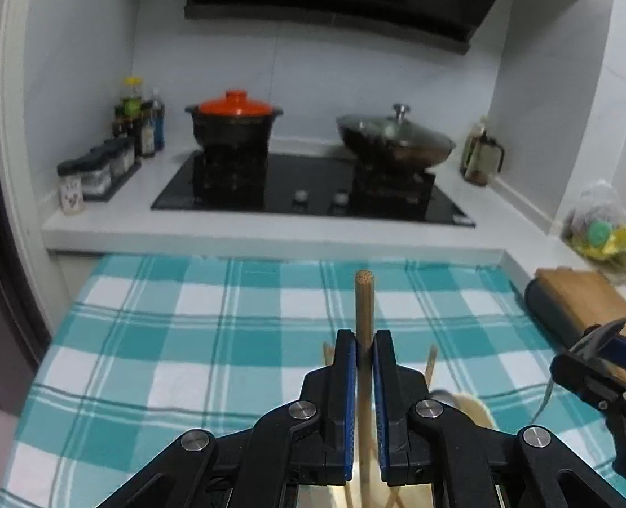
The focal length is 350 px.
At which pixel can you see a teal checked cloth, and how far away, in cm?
[166,330], 48.8 cm

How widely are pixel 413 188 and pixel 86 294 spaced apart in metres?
0.795

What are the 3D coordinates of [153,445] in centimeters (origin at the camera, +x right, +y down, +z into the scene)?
(-19.3, 21.9, 33.0)

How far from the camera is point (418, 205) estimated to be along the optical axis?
2.758 feet

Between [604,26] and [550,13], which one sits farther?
[550,13]

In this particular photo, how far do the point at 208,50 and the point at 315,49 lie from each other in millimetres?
341

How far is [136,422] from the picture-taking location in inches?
13.84

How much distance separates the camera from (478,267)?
719mm

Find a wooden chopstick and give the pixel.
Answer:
(364, 302)

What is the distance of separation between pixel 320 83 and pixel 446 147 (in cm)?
48.5

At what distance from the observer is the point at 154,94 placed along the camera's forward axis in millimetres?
925

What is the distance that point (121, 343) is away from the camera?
451 mm

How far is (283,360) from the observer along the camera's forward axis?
1.540 ft

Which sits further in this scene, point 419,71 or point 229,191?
point 419,71

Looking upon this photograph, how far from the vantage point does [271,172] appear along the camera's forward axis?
3.011 ft

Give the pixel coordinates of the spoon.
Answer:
[596,337]

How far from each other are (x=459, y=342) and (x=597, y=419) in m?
0.282

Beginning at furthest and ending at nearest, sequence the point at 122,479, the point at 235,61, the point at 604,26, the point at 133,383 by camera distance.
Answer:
the point at 235,61 → the point at 604,26 → the point at 133,383 → the point at 122,479

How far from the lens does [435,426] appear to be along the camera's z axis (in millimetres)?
72

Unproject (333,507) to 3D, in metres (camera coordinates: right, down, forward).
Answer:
(0.008, 0.180, 0.200)
